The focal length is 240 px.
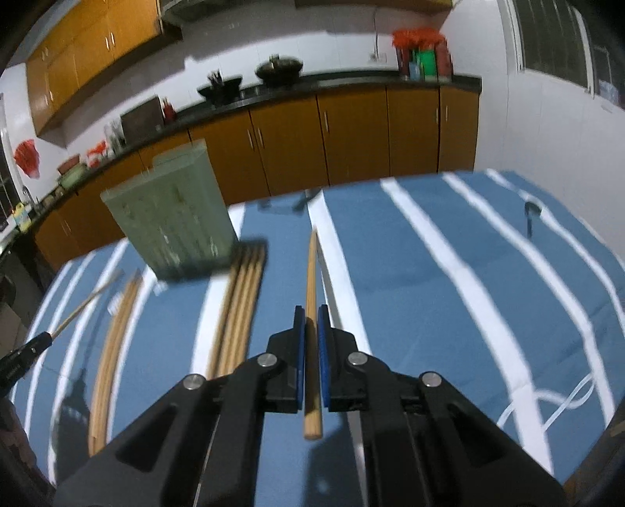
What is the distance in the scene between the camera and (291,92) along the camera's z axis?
1104 mm

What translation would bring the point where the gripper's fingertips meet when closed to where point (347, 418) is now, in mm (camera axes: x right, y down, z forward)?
(26, 83, 14)

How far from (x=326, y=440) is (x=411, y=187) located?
38.5 cm

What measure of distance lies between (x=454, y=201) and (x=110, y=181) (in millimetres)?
1934

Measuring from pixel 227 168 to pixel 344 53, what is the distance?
1298 millimetres

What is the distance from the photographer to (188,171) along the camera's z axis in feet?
0.645

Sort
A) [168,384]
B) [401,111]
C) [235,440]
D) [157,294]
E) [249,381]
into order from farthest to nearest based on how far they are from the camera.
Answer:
[401,111]
[157,294]
[168,384]
[249,381]
[235,440]

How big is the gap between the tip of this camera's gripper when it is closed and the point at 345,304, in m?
0.100

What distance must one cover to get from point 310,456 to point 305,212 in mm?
312

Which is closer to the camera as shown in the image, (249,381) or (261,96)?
(249,381)

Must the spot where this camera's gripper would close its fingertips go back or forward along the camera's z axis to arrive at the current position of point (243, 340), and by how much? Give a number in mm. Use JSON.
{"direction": "forward", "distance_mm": 74}

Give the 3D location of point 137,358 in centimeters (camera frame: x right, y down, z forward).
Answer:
(-19.4, 11.7, 19.7)

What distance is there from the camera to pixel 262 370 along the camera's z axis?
6.7 centimetres

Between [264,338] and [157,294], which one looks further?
[157,294]

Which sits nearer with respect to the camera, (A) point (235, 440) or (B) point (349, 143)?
(A) point (235, 440)

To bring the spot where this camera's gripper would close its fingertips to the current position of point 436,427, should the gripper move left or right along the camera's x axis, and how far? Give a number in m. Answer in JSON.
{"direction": "right", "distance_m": 0.031}

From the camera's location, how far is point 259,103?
1120 mm

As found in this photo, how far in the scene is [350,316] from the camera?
212 millimetres

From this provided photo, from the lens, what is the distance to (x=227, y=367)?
0.182 m

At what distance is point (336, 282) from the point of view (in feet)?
0.811

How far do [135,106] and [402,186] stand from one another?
2.226 metres

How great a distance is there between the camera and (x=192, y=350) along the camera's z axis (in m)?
0.204

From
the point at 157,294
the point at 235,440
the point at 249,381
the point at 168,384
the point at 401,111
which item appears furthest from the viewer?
the point at 401,111

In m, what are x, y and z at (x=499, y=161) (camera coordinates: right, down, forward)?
(1.305, -0.644, 1.189)

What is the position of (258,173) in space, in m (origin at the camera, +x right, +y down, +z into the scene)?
(-0.326, -0.501, 1.401)

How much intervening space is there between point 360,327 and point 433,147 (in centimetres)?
163.5

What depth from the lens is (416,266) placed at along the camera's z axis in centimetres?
24.6
